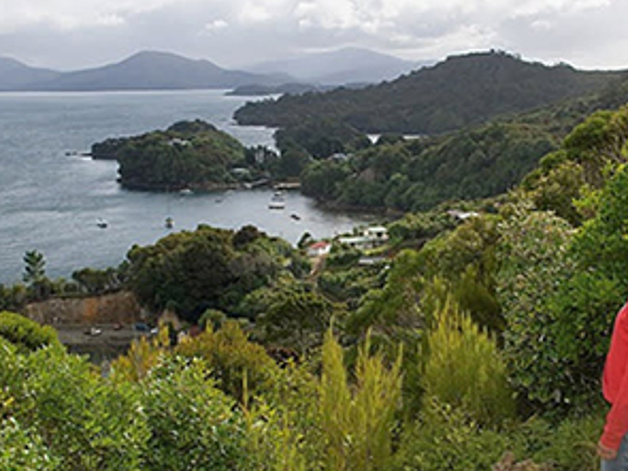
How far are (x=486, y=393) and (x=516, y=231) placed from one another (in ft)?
6.18

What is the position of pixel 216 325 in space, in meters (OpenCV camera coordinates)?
(-5.27, 4.91, 48.66)

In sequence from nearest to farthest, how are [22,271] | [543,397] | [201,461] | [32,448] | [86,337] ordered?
[32,448] < [201,461] < [543,397] < [86,337] < [22,271]

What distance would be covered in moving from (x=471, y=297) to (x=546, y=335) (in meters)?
2.45

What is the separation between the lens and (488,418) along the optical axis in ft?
24.1

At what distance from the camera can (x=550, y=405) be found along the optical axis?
7.37 meters

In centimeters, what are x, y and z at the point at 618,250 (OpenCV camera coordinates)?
(243, 12, 678)

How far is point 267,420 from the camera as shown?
252 inches

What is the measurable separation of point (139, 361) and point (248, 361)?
3.71 m

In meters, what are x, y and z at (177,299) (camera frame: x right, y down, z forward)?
(-8.65, 4.15, 57.68)

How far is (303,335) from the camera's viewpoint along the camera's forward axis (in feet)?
109

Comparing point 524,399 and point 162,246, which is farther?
point 162,246

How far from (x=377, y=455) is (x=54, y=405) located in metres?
2.29

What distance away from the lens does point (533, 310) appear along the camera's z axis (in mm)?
7394

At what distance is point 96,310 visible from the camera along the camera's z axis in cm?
5874

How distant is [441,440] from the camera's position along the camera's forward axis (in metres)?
6.35

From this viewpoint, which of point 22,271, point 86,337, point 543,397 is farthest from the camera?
point 22,271

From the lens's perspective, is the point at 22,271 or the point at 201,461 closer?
the point at 201,461

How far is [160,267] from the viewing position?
57.5 metres

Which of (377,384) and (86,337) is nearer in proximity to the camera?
(377,384)

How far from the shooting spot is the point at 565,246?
768 centimetres

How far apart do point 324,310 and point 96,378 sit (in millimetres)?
29529

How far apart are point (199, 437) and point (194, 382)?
17.1 inches
